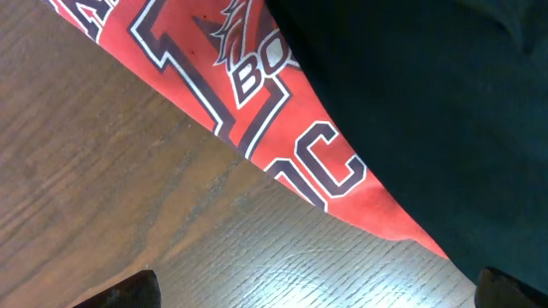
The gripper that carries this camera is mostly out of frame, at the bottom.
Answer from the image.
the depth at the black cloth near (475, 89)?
199 mm.

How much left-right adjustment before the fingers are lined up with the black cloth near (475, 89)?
99 mm to the right.

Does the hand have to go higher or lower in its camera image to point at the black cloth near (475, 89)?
Up.

